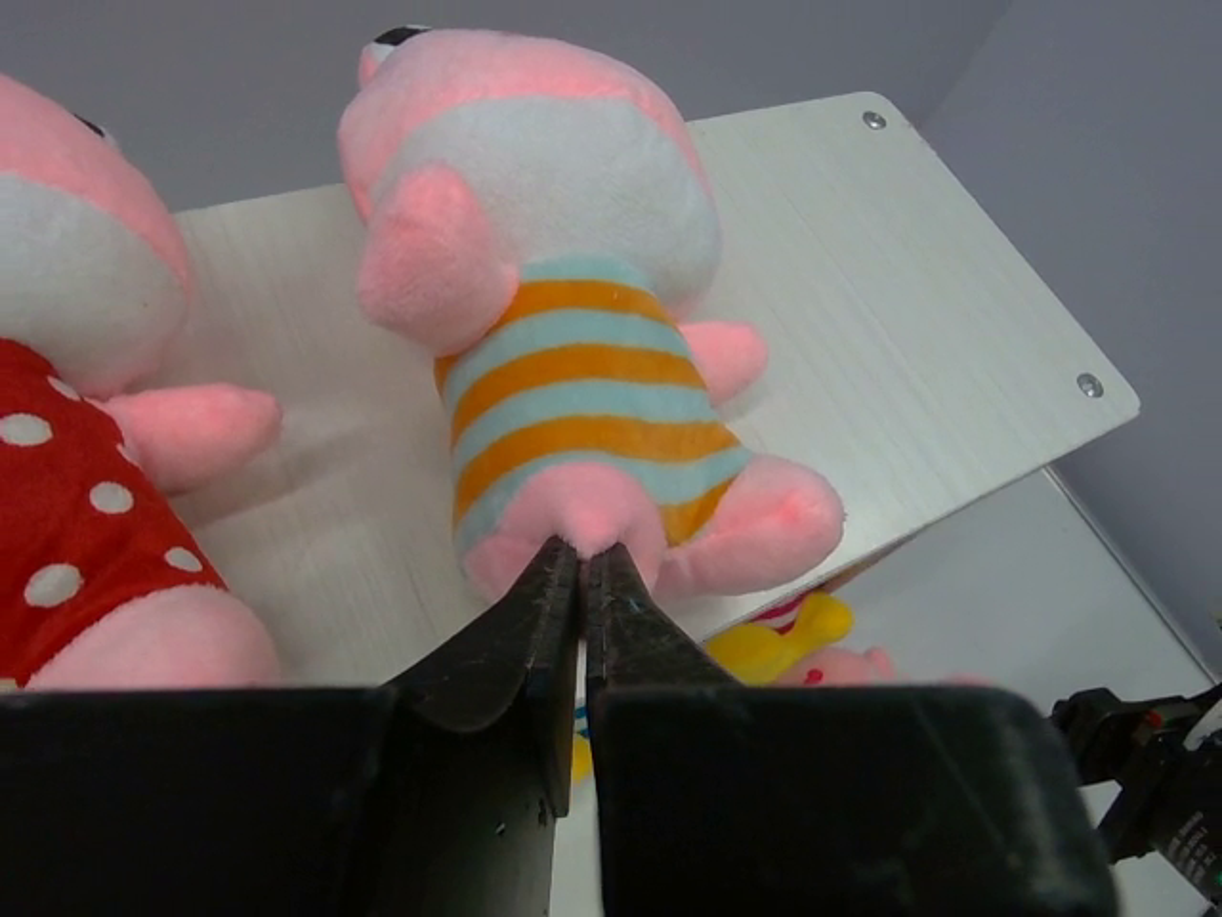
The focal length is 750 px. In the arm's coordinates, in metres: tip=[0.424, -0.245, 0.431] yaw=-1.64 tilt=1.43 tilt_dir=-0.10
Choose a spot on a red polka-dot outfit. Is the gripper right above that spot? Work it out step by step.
Red polka-dot outfit: at (96, 539)
Going straight down, the gripper lands at: (587, 550)
Error right in the image ≈ -0.093 m
Error up in the image ≈ -0.002 m
Image right, in the arm's axes = (cos(yaw), sin(yaw)) = (cos(-1.64), sin(-1.64)) = (-0.069, -0.998)
Image up, in the arm's axes = (-sin(yaw), cos(yaw)) = (0.998, -0.069)
Move = error right · image right + error up · image up = -0.093 · (-0.069, -0.998) + (-0.002) · (0.998, -0.069) = (0.004, 0.093) m
Goal = tip + move = (0.424, -0.245) + (0.004, 0.093) = (0.428, -0.152) m
Distance to move = √(0.004² + 0.093²) = 0.093 m
Lined up (within 0.02 m)? 0.093 ≥ 0.02, so no
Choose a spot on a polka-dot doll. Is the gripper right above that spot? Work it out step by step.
Polka-dot doll: at (111, 597)
Going straight down, the gripper lands at: (587, 550)
Error right in the image ≈ -0.087 m
Error up in the image ≈ -0.013 m
Image right, in the arm's axes = (cos(yaw), sin(yaw)) = (cos(-1.64), sin(-1.64)) = (-0.069, -0.998)
Image up, in the arm's axes = (-sin(yaw), cos(yaw)) = (0.998, -0.069)
Move = error right · image right + error up · image up = -0.087 · (-0.069, -0.998) + (-0.013) · (0.998, -0.069) = (-0.007, 0.088) m
Goal = tip + move = (0.424, -0.245) + (-0.007, 0.088) = (0.417, -0.157) m
Distance to move = √((-0.007)² + 0.088²) = 0.088 m
Lined up (within 0.02 m)? 0.088 ≥ 0.02, so no
